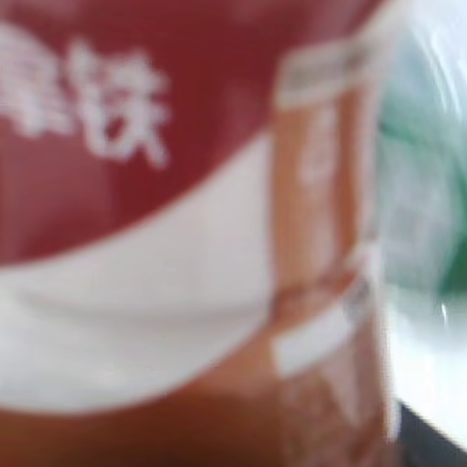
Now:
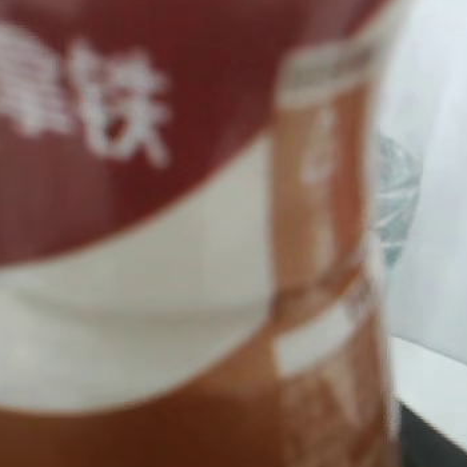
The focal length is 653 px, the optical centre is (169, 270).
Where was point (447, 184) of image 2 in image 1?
out of view
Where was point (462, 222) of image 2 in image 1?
out of view
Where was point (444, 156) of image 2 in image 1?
out of view
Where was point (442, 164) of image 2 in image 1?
out of view
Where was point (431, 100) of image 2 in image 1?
out of view
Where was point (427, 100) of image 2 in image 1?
out of view
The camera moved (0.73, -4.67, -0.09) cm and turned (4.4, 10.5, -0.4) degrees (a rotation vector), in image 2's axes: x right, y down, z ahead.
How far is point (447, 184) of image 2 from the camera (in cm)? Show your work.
Match in image 1: out of view, so can't triangulate
Depth ~ 25.6 cm
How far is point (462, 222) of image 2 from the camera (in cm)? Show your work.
Match in image 1: out of view, so can't triangulate
Depth ~ 26.0 cm
